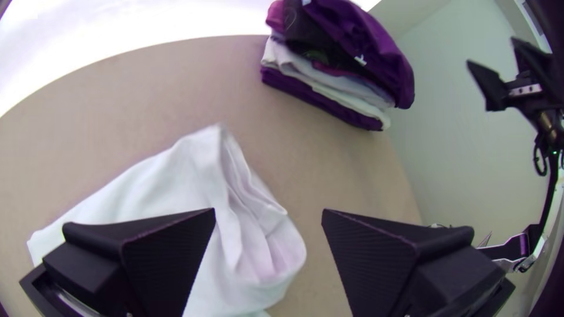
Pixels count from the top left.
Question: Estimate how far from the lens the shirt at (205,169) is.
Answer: 9.6 inches.

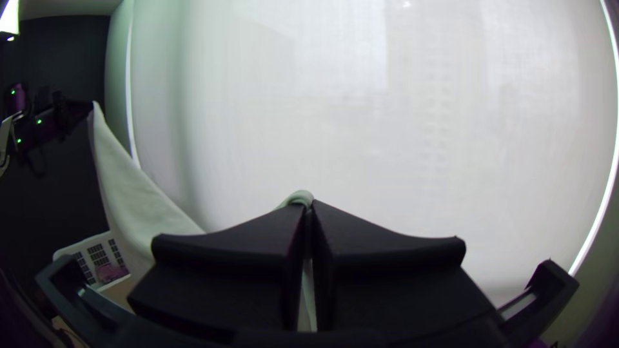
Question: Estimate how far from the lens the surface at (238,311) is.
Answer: 1.2 inches.

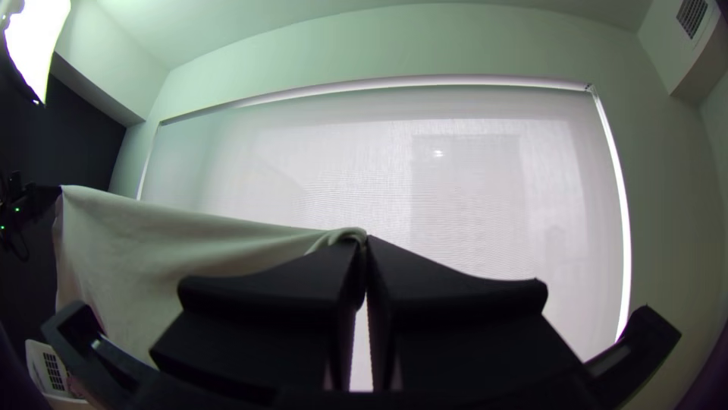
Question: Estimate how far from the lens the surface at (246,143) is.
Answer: 31.1 inches.

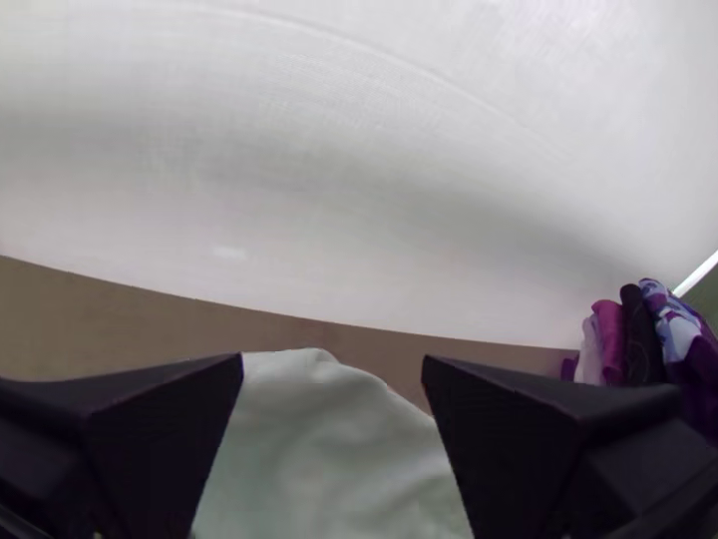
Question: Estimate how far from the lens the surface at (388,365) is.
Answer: 11.2 inches.

